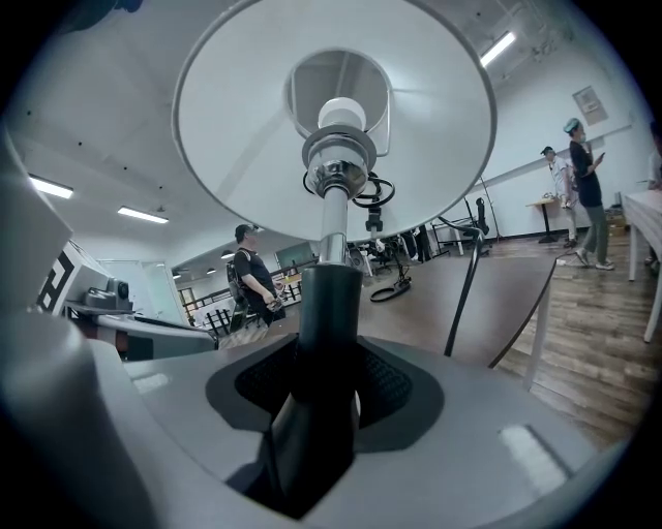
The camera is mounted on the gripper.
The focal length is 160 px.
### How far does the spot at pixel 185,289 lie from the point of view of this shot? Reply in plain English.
From the viewpoint of this photo, the spot at pixel 185,289 is 404 centimetres away.

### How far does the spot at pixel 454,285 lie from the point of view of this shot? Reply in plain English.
From the viewpoint of this photo, the spot at pixel 454,285 is 51 centimetres away.

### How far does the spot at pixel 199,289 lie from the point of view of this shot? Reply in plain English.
From the viewpoint of this photo, the spot at pixel 199,289 is 418 centimetres away.

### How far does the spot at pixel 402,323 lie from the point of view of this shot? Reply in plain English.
From the viewpoint of this photo, the spot at pixel 402,323 is 43 centimetres away.

